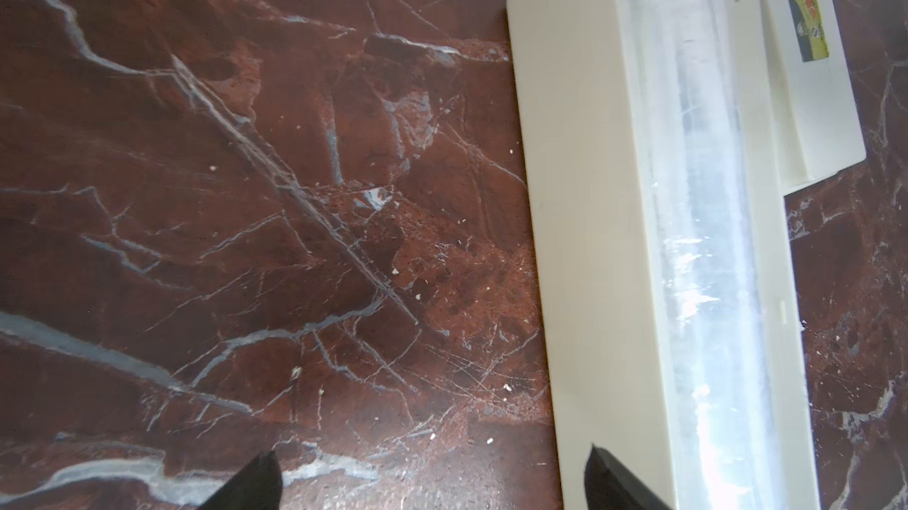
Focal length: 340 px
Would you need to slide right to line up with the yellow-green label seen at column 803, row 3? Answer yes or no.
yes
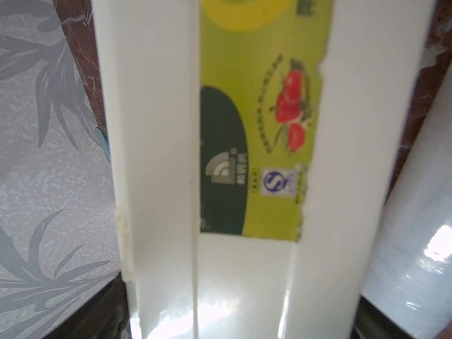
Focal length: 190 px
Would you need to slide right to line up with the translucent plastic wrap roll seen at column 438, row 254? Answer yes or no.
yes
